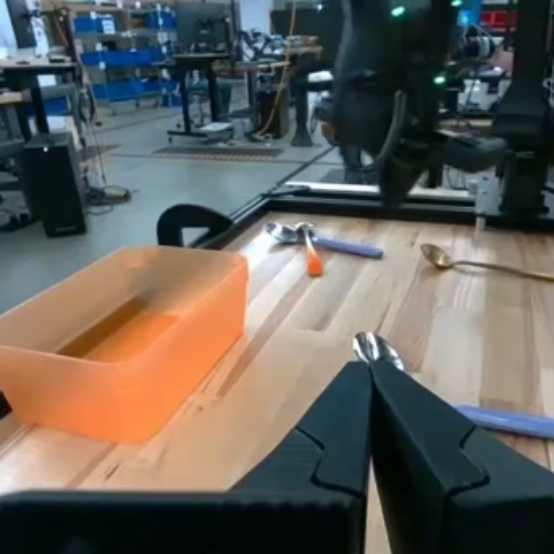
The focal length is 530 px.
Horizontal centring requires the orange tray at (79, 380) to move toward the right.
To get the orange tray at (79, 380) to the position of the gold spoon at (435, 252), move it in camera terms 274 mm right, 100 mm up and 288 mm forward.
